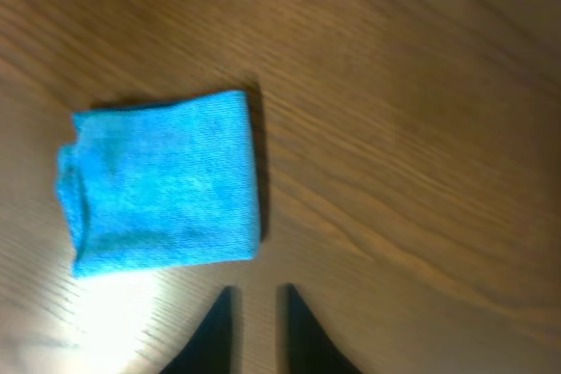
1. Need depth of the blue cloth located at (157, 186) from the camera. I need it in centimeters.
About 25.8cm from the camera.
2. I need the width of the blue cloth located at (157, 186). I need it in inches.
Looks like 5.9in.
